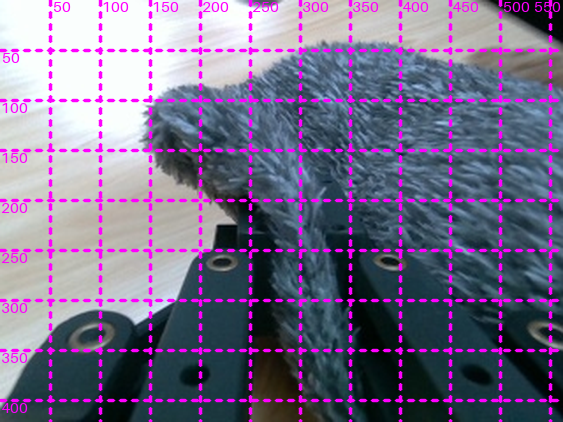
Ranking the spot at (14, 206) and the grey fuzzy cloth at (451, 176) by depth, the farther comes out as the spot at (14, 206).
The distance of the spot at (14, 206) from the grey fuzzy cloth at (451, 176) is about 9 inches.
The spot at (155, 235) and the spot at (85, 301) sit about 2 inches from each other.
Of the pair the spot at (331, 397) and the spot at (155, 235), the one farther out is the spot at (155, 235).
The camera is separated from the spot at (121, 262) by 8 inches.
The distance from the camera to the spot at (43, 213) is 8 inches.
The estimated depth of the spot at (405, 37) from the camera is 15 inches.
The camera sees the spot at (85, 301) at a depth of 7 inches.
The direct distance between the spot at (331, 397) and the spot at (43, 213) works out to 8 inches.
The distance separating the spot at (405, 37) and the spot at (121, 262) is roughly 13 inches.
